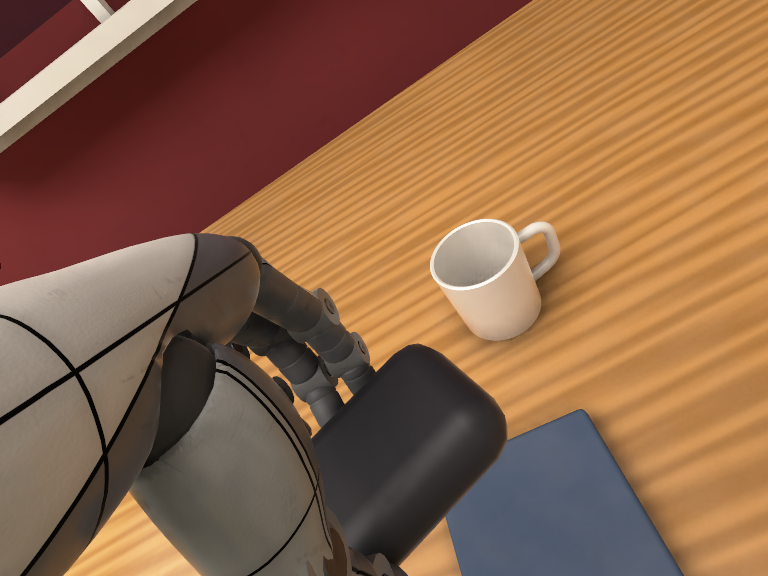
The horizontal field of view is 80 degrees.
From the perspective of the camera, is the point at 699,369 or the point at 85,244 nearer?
the point at 699,369

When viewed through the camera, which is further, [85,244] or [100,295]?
[85,244]

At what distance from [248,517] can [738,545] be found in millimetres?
346

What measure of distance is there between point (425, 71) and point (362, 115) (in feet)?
0.744

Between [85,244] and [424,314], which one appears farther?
[85,244]

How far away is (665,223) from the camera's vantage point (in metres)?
0.454

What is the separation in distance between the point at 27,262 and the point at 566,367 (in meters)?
1.577

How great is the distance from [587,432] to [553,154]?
1.242 feet

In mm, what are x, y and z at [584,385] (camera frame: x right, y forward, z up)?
(174, 396, -85)

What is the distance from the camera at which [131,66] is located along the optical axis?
1149 mm

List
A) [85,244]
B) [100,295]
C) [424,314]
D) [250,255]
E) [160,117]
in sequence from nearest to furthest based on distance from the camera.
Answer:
[100,295] < [250,255] < [424,314] < [160,117] < [85,244]

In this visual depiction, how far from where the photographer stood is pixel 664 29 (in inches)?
25.23

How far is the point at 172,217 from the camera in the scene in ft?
4.648

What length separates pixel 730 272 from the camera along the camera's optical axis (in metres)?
0.394

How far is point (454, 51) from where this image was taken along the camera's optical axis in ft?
4.433

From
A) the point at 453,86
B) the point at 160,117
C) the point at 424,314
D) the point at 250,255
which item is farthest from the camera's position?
the point at 160,117

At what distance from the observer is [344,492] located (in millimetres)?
159

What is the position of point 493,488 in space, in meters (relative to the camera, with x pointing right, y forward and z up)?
(0.088, 0.365, -0.161)

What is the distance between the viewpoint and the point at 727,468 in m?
0.315

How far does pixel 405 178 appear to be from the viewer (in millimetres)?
730

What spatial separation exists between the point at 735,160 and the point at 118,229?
1.493 metres

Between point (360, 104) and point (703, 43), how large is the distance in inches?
37.36

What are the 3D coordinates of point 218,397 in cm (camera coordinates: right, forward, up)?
(-2.9, 8.0, -1.9)
